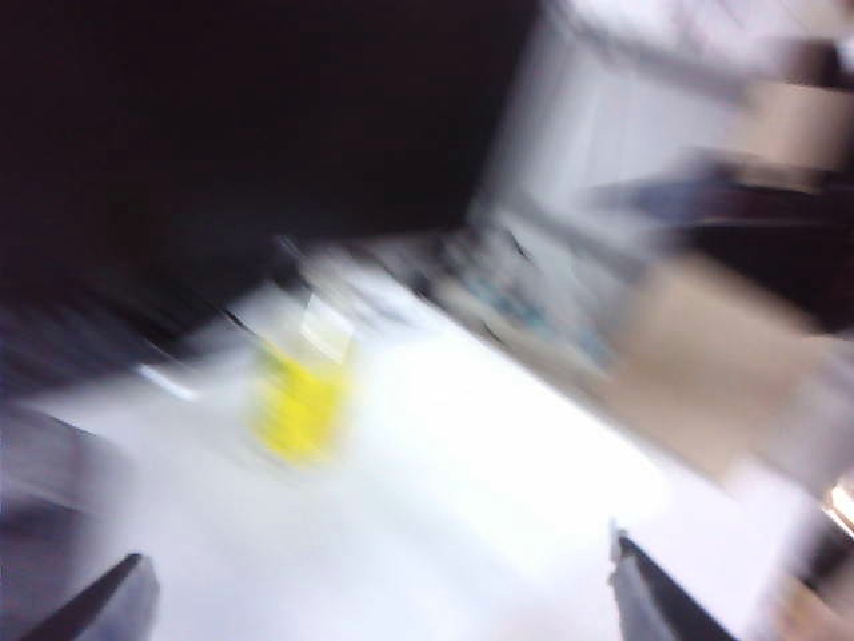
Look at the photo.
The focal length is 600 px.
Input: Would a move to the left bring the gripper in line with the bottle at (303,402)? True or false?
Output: True.
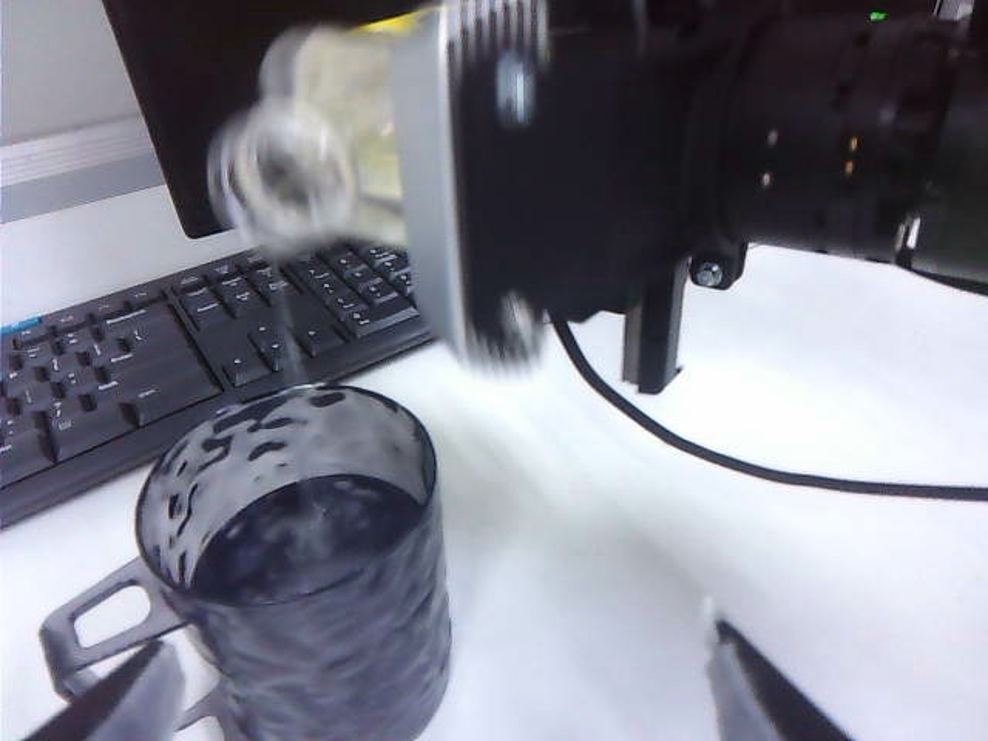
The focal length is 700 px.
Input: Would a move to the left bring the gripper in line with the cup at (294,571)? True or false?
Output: True.
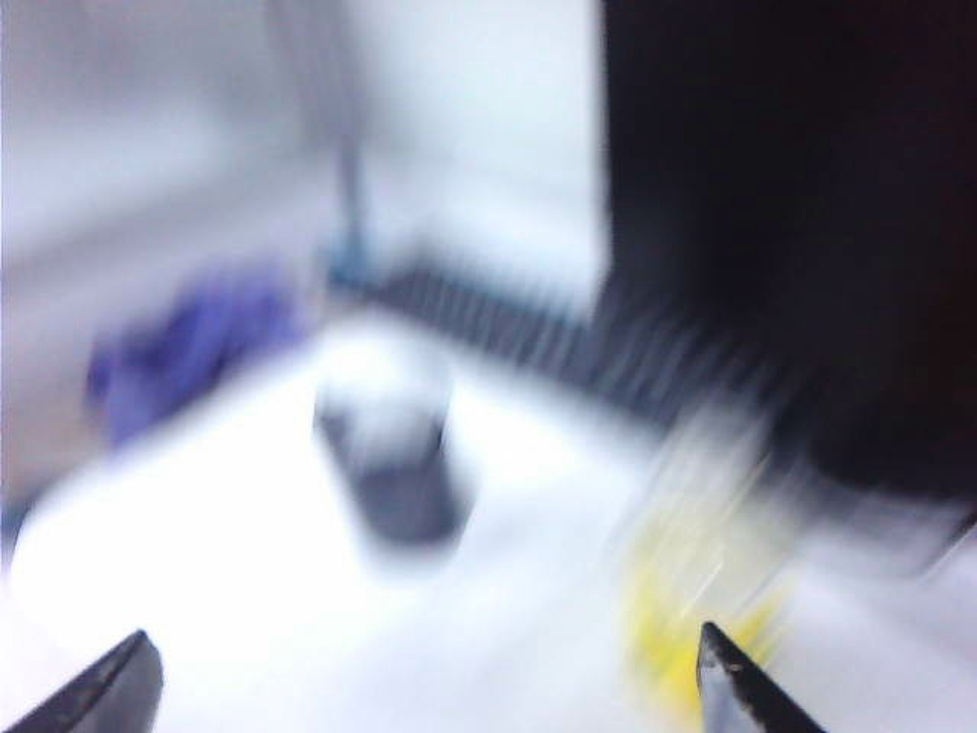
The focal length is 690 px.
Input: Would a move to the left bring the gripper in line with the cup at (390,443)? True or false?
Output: True.
